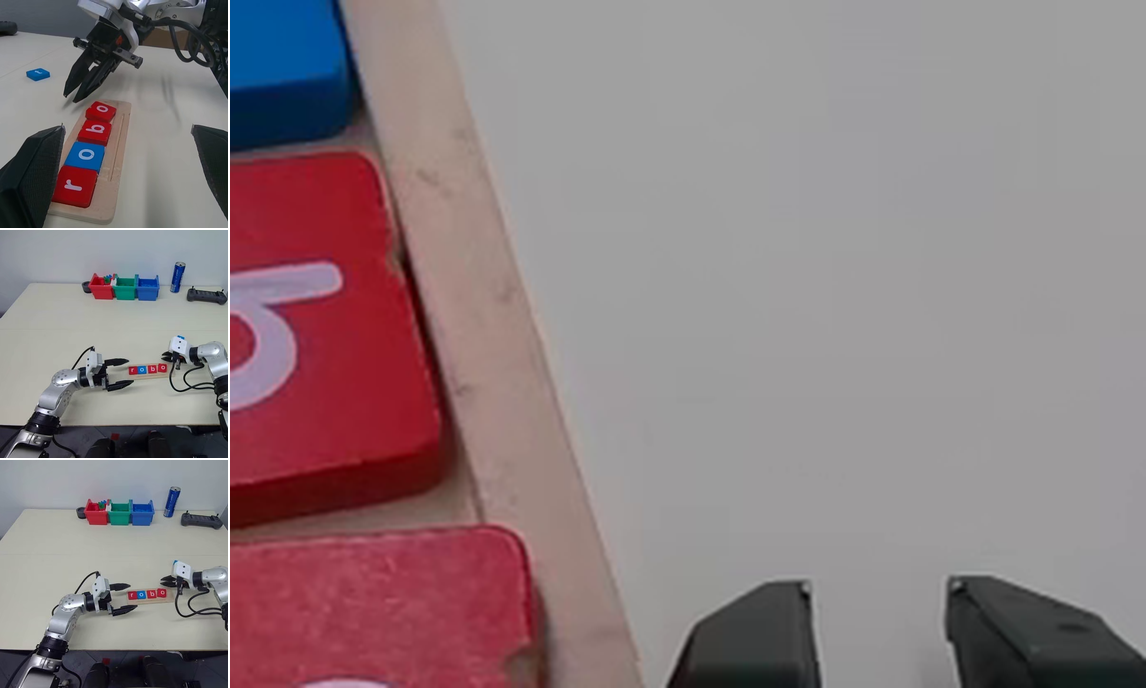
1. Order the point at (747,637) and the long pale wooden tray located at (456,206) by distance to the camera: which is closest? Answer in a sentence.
The point at (747,637) and the long pale wooden tray located at (456,206) differ in depth, and the closer of them is the point at (747,637).
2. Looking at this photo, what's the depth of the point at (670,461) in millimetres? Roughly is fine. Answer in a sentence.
From where the picture was taken, the point at (670,461) is about 127 mm away.
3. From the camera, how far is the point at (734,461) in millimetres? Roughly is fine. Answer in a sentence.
The point at (734,461) sits 128 mm from the camera.
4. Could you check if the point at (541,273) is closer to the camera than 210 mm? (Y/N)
Y
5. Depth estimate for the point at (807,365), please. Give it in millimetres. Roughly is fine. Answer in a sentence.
In this image, the depth of the point at (807,365) is roughly 135 mm.
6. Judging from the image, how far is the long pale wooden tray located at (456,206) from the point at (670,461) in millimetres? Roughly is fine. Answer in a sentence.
The direct distance between the long pale wooden tray located at (456,206) and the point at (670,461) works out to 32 mm.
